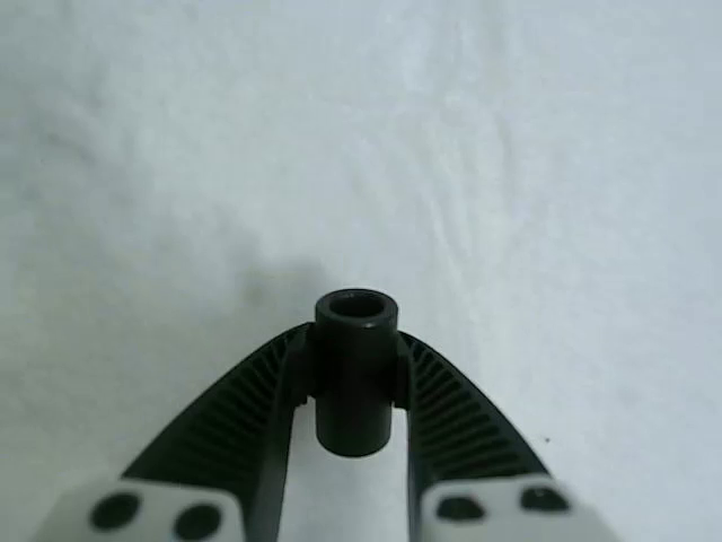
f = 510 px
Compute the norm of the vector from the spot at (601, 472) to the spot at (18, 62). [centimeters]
19.6 centimeters
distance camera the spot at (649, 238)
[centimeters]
14.7 centimeters
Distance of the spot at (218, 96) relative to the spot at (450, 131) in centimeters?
6.5 centimeters
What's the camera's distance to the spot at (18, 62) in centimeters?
13.6 centimeters
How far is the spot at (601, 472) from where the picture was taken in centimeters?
14.4 centimeters
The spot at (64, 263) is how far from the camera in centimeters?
13.5 centimeters
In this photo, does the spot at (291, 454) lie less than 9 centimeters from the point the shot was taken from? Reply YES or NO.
NO
